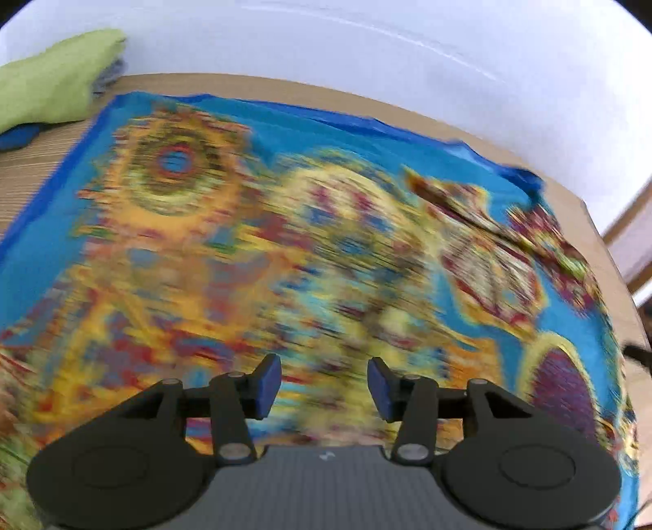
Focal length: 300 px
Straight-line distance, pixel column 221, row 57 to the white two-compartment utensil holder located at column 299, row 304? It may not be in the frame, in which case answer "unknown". unknown
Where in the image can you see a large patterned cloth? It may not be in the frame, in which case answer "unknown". column 285, row 244
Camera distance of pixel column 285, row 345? 23.9 cm
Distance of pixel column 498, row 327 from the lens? 30.6 cm
